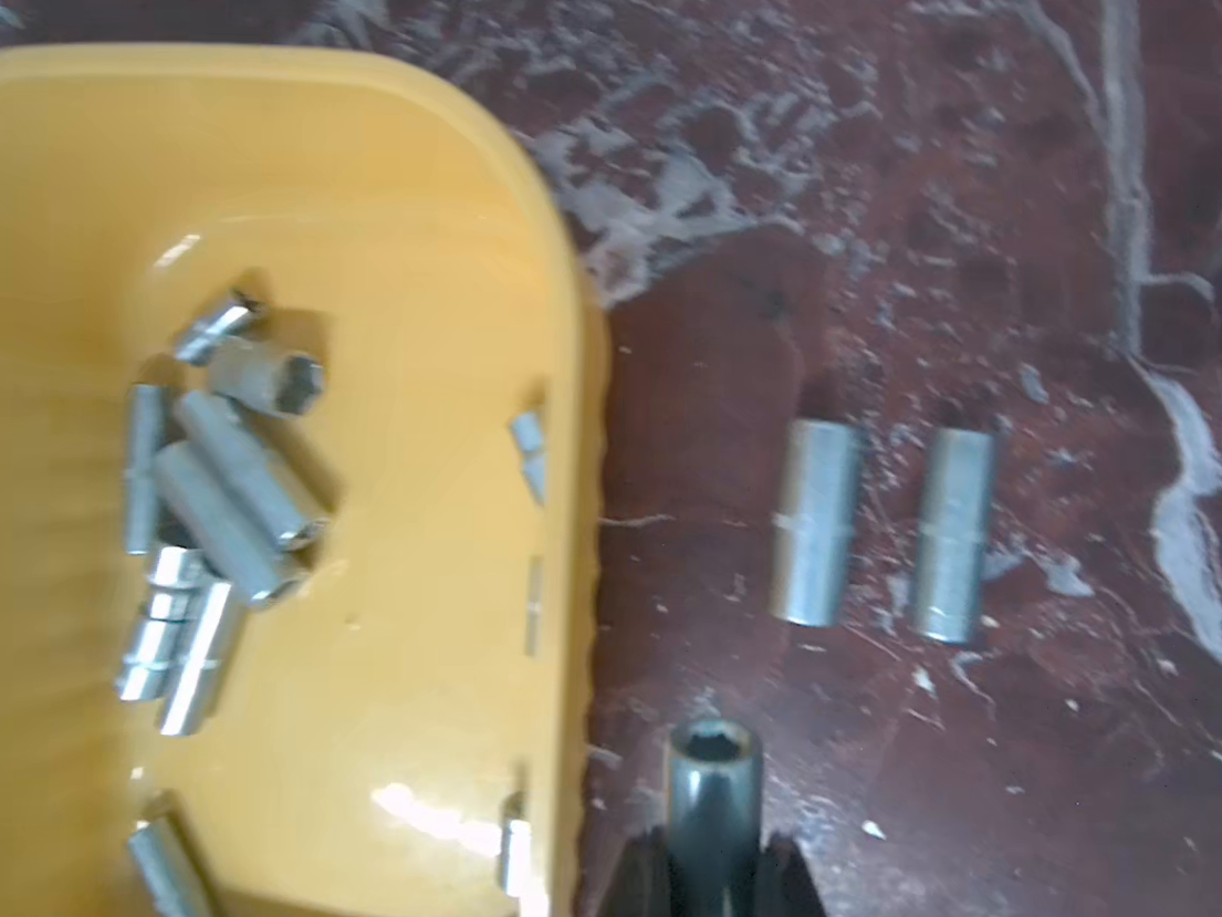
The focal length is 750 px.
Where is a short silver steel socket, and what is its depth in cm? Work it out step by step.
Pixel: (813, 522)
Endpoints: (802, 624), (824, 422)
Apparent size = √((824 − 802)² + (624 − 422)²) = 203 px
Real size ≈ 4.6 cm
Depth = focal length × real size ÷ apparent size = 750 × 4.6 ÷ 203 = 17.0 cm
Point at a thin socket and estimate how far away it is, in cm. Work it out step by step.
Pixel: (230, 540)
Endpoints: (157, 457), (282, 597)
Apparent size = √((282 − 157)² + (597 − 457)²) = 188 px
Real size ≈ 5.0 cm
Depth = focal length × real size ÷ apparent size = 750 × 5.0 ÷ 188 = 19.9 cm
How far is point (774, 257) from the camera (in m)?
0.196
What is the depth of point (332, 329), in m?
0.210
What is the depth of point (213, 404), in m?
0.204
